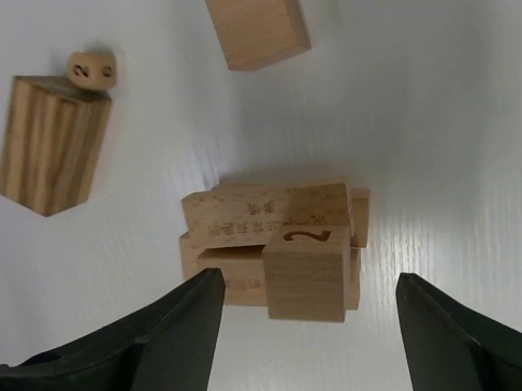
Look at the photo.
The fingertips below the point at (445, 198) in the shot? Yes.
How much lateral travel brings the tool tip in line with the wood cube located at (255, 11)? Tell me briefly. 1.8cm left, more or less.
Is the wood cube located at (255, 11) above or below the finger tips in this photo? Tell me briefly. In the photo, the wood cube located at (255, 11) is above the finger tips.
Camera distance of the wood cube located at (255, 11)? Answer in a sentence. I'd say 15.7cm.
